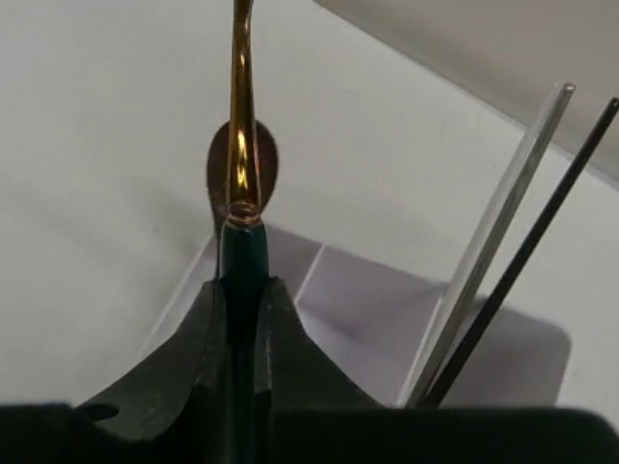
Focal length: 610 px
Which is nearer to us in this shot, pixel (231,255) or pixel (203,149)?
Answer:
pixel (231,255)
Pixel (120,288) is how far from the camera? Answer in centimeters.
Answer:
32.8
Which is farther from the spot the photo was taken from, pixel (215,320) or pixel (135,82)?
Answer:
pixel (135,82)
